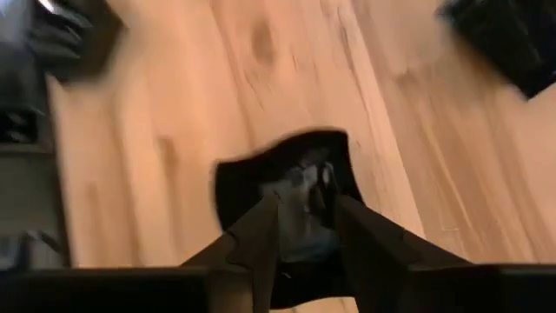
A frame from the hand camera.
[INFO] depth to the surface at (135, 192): 9.6 in
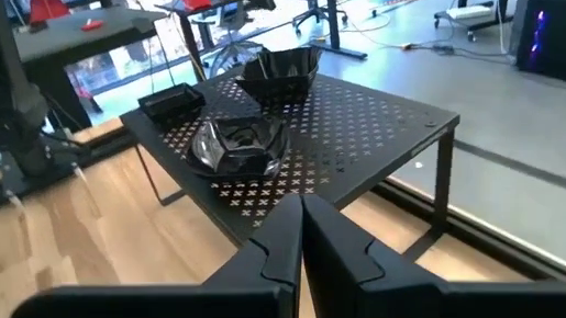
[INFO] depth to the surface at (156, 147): 14.3 in
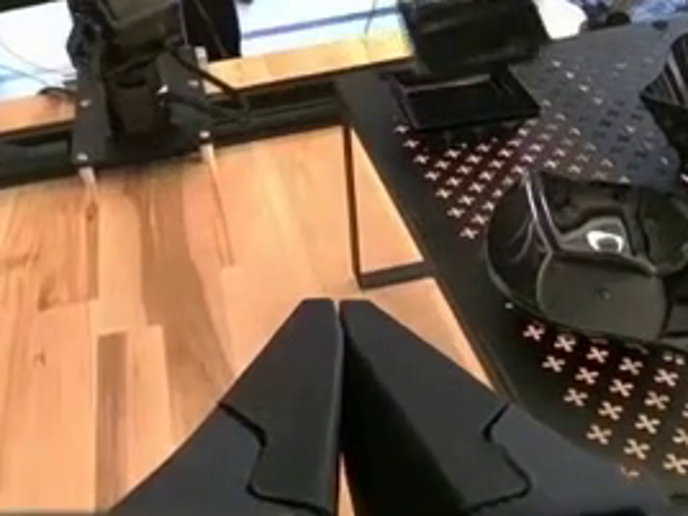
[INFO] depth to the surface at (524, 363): 11.8 in
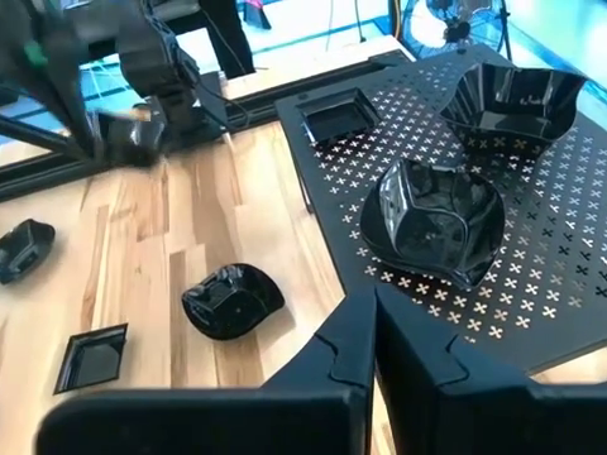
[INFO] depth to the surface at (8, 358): 18.2 in
